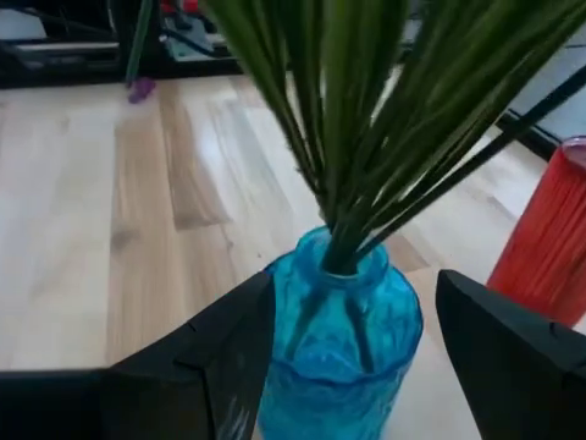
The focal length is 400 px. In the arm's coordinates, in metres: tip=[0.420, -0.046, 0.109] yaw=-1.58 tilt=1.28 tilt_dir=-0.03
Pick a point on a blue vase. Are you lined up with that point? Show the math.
Blue vase: at (341, 359)
Where the gripper would land if it went straight down: (358, 290)
Offset right in the image ~ -0.002 m
Offset up in the image ~ -0.006 m
Image right, in the arm's axes = (cos(yaw), sin(yaw)) = (cos(-1.58), sin(-1.58)) = (-0.009, -1.000)
Image up, in the arm's axes = (-sin(yaw), cos(yaw)) = (1.000, -0.009)
Move = offset right * image right + offset up * image up = -0.002 * (-0.009, -1.000) + (-0.006) * (1.000, -0.009) = (-0.006, 0.002) m
New position = tip + move = (0.420, -0.046) + (-0.006, 0.002) = (0.414, -0.044) m
Length of the move = sqrt((-0.006)**2 + 0.002**2) = 0.006 m
Lined up (within 0.02 m)? 0.006 < 0.02, so yes
